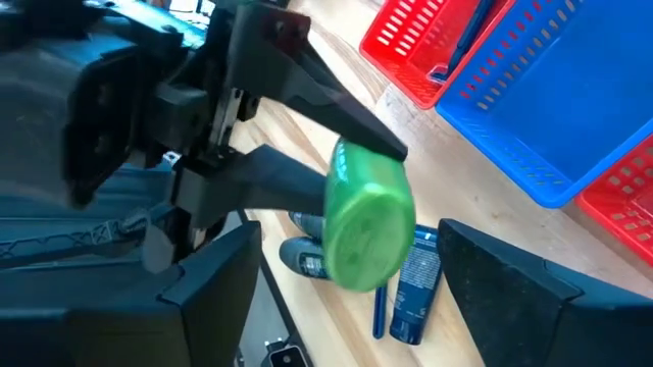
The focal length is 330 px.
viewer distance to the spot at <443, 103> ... 25.0 centimeters
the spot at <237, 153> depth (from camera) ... 16.8 centimeters
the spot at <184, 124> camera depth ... 13.2 centimeters
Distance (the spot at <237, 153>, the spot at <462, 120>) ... 16.4 centimeters
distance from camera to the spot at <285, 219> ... 48.0 centimeters
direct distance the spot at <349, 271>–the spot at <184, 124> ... 8.6 centimeters
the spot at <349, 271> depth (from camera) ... 10.0 centimeters
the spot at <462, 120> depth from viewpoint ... 24.0 centimeters
